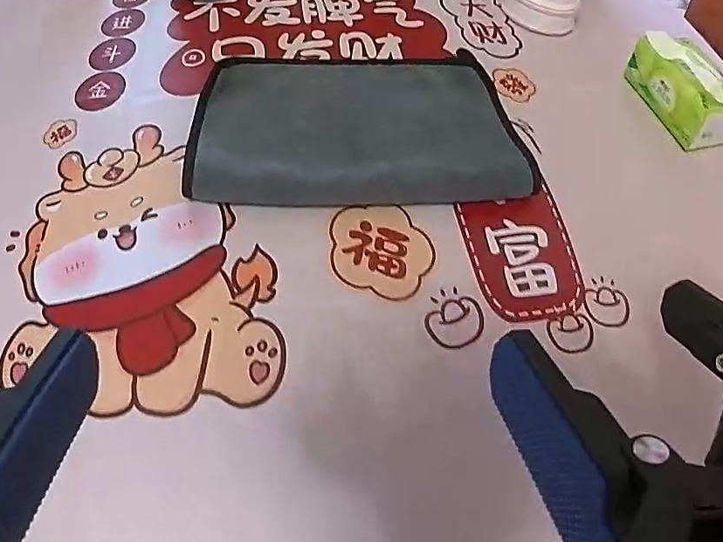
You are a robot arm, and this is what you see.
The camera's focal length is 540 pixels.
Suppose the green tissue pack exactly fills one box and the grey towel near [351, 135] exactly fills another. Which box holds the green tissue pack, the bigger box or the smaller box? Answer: the smaller box
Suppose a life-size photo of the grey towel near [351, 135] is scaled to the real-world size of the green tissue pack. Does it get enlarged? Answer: no
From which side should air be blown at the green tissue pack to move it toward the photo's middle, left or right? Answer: right
